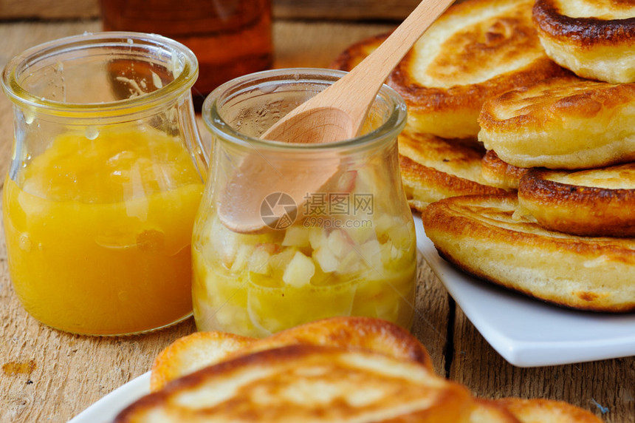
The depth of pixel (347, 237) is 37.3 cm.
Of pixel (368, 77) and the golden brown pancake seen at (307, 334), the one farther from the camera is pixel (368, 77).
The distance from the camera to pixel (600, 119) is 39.5 cm.
